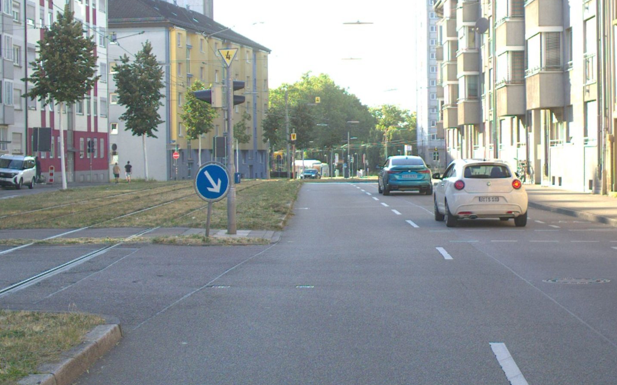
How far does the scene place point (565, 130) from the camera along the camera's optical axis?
56581mm

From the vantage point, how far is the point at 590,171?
50.4m

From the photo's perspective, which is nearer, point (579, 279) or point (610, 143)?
point (579, 279)

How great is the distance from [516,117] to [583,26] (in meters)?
20.4

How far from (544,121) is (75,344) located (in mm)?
53136

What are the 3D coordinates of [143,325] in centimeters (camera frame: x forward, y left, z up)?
(1285, 143, -115)

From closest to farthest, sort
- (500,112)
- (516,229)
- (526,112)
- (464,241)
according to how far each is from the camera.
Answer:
1. (464,241)
2. (516,229)
3. (526,112)
4. (500,112)

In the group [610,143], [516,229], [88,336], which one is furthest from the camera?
[610,143]

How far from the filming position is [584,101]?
169 feet

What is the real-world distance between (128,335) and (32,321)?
1200 mm

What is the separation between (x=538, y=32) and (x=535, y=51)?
819 mm

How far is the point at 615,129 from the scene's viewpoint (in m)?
46.1

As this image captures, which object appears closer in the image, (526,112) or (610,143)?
(610,143)

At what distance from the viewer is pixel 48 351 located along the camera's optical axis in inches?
400

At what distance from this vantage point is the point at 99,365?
10.2 metres

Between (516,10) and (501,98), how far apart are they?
11741 mm

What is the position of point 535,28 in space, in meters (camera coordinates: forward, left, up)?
(62.82, -9.71, 6.98)

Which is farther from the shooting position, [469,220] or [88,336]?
[469,220]

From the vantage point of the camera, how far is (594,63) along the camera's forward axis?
4964 cm

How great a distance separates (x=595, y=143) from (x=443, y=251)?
27.8 metres

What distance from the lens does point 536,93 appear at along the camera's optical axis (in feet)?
206

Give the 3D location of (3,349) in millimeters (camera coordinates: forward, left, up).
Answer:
(10275, 2114, -1083)

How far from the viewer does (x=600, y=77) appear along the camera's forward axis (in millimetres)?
48389
